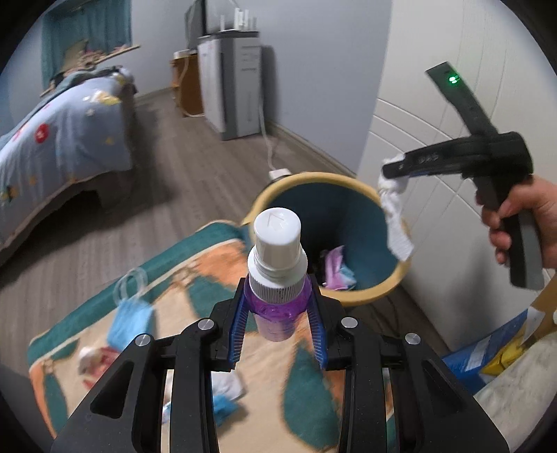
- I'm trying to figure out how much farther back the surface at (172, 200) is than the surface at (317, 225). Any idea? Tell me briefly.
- By about 262 mm.
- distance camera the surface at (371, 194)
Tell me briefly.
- Its depth is about 372 mm.
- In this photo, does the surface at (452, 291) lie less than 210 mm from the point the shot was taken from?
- nope
